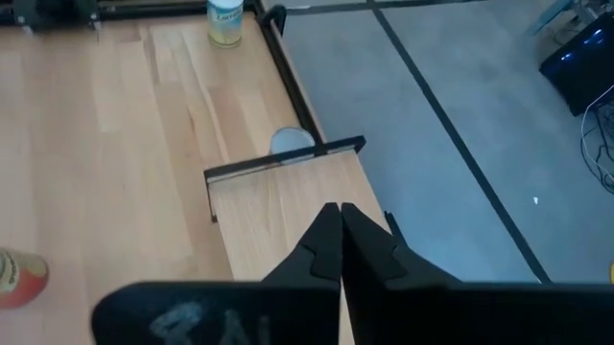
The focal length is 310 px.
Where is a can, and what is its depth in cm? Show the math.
Pixel: (226, 29)
Opposite edges: (208, 23), (241, 23)
Apparent size = 241 - 208 = 33 px
Physical size ≈ 6.2 cm
Depth = focal length * physical size / apparent size = 310 * 6.2 / 33 = 58.2 cm
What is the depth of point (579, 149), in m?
2.002
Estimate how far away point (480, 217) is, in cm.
161.5
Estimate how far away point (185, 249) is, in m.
0.463
